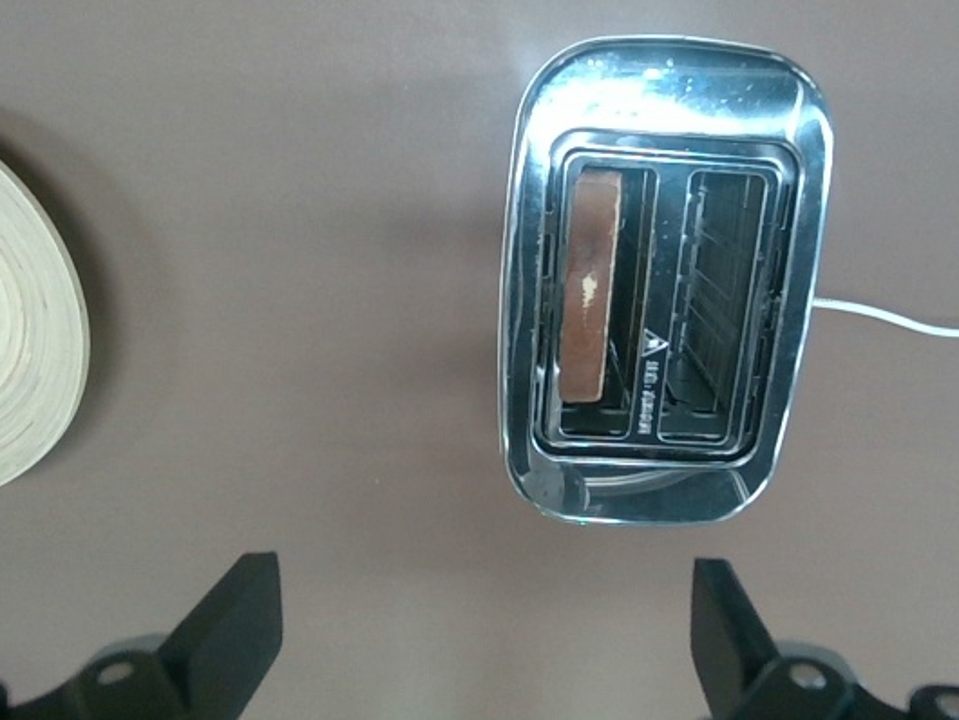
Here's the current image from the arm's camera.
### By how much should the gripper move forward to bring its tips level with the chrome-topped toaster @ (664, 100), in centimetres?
Approx. 17.3 centimetres.

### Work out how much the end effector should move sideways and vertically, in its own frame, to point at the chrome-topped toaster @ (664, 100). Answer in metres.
0.069 metres to the right and 0.141 metres up.

